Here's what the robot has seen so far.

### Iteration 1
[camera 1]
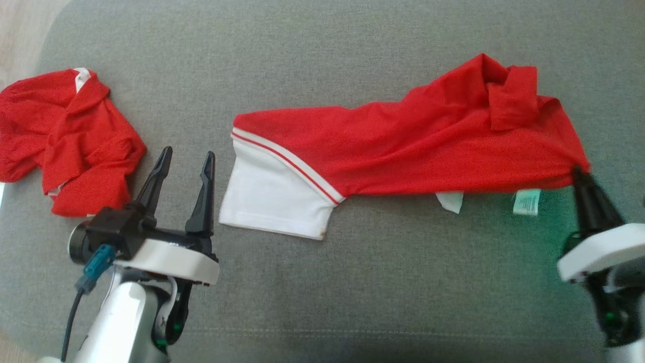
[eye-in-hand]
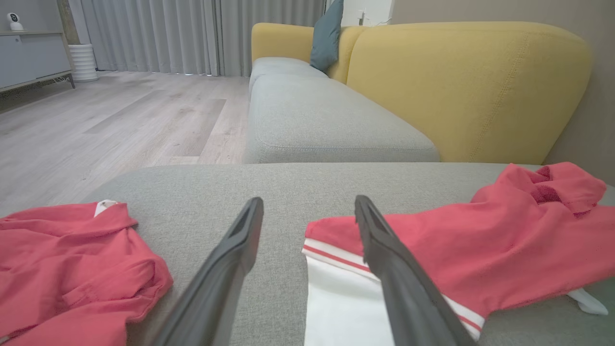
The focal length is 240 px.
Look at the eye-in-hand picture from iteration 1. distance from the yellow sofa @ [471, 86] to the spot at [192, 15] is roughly 3.557 m

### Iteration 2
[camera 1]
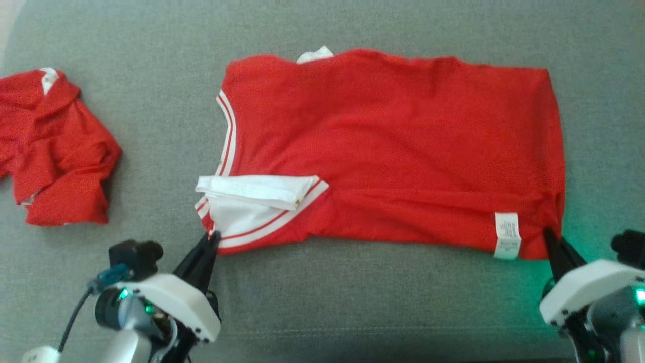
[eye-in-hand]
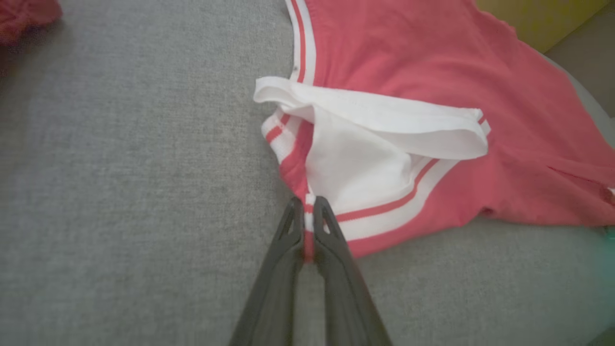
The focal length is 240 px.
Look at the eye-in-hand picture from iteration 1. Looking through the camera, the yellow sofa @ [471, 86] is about 0.638 m away.
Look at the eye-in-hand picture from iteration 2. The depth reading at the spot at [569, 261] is 0.191 m.
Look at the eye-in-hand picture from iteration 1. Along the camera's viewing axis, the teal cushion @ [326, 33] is 1.700 m out.
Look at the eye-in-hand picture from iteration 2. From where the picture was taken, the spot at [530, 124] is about 0.223 m away.
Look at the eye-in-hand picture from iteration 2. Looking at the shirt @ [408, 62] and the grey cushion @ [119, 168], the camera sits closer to the grey cushion.
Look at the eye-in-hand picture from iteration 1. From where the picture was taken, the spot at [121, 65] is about 3.081 m away.
